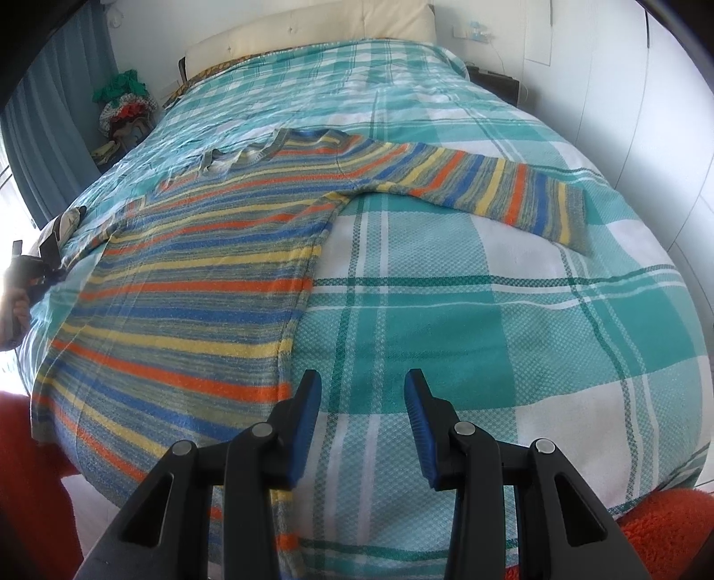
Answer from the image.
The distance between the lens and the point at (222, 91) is 100.5 centimeters.
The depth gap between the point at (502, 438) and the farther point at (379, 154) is 19.0 centimeters.
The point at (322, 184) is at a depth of 27.2 centimeters.
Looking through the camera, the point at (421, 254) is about 20.0 centimeters away.
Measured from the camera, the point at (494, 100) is 46.6 centimeters away.
